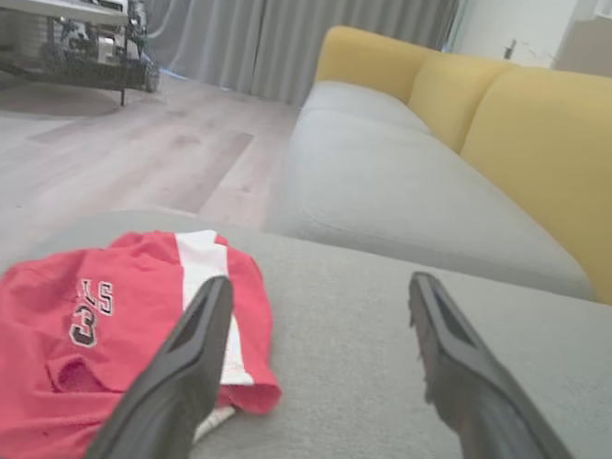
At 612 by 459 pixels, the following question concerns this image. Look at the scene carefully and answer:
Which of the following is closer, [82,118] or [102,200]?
[102,200]

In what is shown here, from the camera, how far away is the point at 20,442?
22.0 centimetres

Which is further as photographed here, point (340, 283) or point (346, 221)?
point (346, 221)

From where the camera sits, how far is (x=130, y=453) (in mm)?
61

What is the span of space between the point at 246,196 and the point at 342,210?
95.0 centimetres

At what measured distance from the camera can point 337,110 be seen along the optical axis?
169.7cm

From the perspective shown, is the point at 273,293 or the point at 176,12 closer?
the point at 273,293

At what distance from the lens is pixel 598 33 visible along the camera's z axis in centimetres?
155.5

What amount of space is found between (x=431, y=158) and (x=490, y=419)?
116.3cm

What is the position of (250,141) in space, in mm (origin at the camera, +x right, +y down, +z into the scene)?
(-288, -456, 2375)

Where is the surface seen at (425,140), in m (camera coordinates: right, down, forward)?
(0.388, -0.286, 1.455)

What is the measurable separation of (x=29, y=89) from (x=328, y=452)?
2.637 m

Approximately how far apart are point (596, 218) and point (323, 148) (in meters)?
0.597

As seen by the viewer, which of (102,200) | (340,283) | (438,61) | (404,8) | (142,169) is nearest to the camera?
(340,283)

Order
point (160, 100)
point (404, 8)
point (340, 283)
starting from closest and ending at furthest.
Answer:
point (340, 283), point (160, 100), point (404, 8)

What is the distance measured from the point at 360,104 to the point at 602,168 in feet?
4.010

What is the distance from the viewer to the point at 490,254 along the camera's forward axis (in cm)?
73.1

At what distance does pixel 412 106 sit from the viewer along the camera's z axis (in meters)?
2.651

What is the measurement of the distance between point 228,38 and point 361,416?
381.6cm

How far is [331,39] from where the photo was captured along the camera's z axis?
2837 mm

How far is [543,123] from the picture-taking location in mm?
1151

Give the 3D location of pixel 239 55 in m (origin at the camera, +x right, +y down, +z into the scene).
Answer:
(-0.529, -1.407, 3.706)

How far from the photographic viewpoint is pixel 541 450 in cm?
5.9
